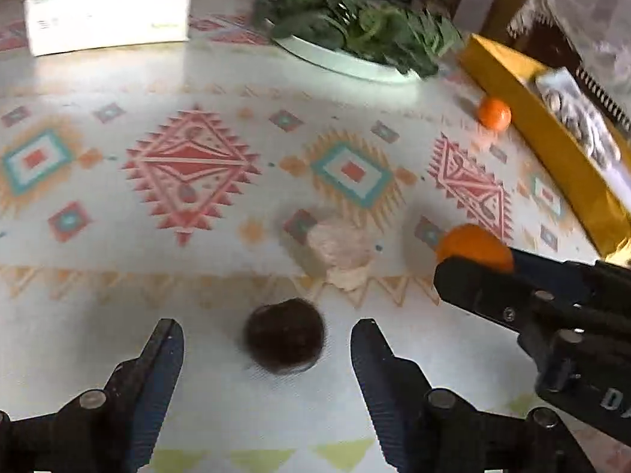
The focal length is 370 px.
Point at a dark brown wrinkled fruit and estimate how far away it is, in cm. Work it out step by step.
Position in the image: (284, 336)
Endpoints: (246, 347), (324, 328)
Size in pixels = sqrt((324 - 246)^2 + (347 - 328)^2) = 80 px
Actual size: about 2.7 cm
Distance = focal length * actual size / size in pixels = 370 * 2.7 / 80 = 12.5 cm
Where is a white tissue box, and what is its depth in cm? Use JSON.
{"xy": [97, 12], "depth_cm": 23.5}
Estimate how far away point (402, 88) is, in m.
0.30
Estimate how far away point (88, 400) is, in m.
0.07
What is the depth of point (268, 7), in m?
0.31
